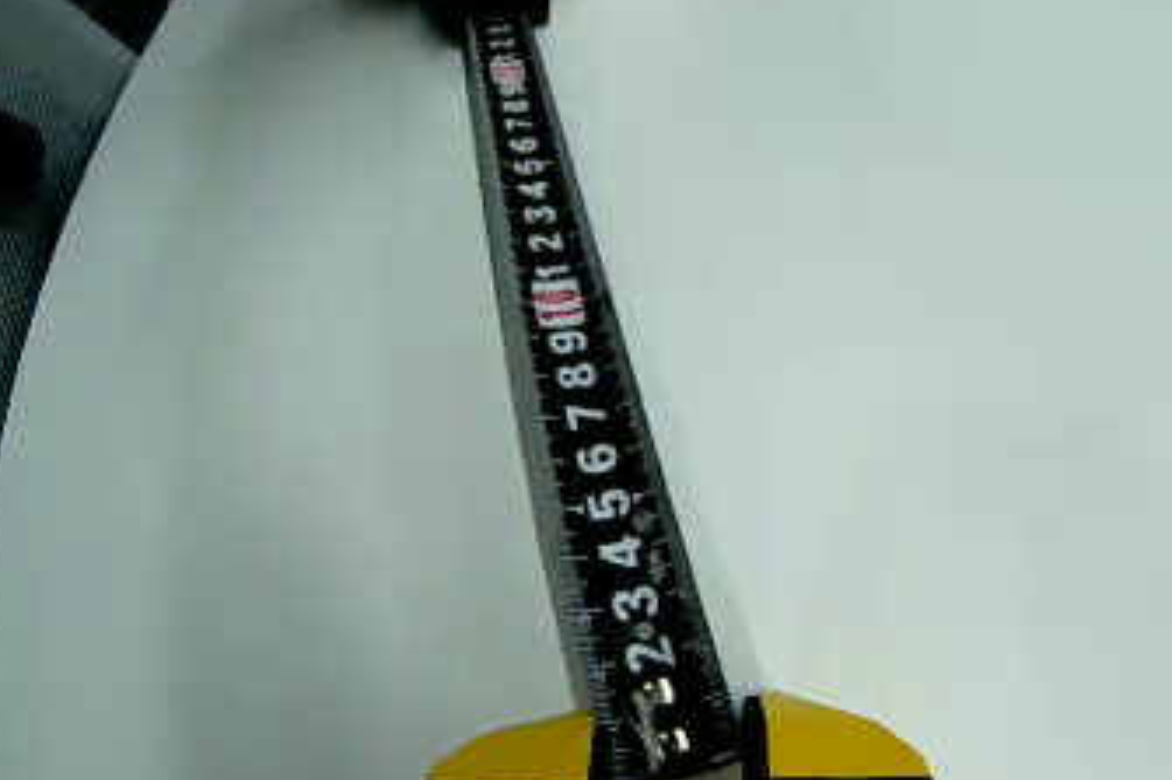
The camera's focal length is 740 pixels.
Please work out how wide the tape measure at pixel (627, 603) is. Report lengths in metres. 0.026 metres, roughly.
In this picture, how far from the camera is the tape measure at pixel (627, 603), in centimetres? It's roughly 12.6 centimetres from the lens.
